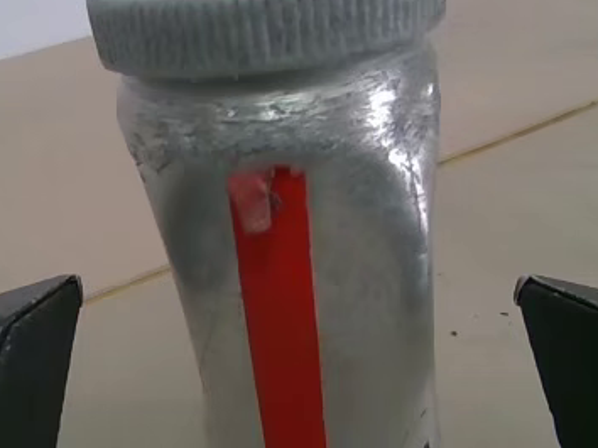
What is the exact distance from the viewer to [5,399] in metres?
0.07

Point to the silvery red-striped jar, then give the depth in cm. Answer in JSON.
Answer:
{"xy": [289, 362], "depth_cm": 9.8}

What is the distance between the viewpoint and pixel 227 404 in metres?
0.11

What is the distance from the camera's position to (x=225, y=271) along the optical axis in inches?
3.63

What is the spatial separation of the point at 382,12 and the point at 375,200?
0.079ft

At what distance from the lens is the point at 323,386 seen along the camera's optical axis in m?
0.10

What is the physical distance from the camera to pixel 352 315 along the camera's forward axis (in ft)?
0.32

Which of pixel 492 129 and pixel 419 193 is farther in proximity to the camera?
pixel 492 129

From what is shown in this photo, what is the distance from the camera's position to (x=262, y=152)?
81mm

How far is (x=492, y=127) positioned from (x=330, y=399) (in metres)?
0.22

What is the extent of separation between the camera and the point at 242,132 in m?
0.08

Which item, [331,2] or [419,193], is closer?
[331,2]

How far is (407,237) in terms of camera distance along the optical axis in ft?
0.32

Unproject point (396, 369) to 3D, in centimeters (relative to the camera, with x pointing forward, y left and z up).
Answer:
(10.6, -1.5, -2.3)

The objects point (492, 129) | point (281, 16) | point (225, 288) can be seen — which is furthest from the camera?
point (492, 129)

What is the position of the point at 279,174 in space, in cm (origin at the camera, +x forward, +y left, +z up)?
(8.3, 0.3, 0.6)

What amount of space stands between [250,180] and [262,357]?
0.03m
